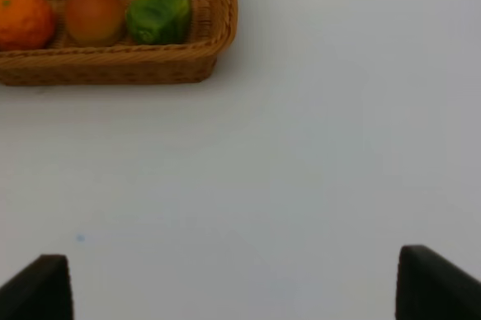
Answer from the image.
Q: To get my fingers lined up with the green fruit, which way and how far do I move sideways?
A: 5.8 centimeters to the left
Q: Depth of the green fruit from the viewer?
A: 49.1 centimeters
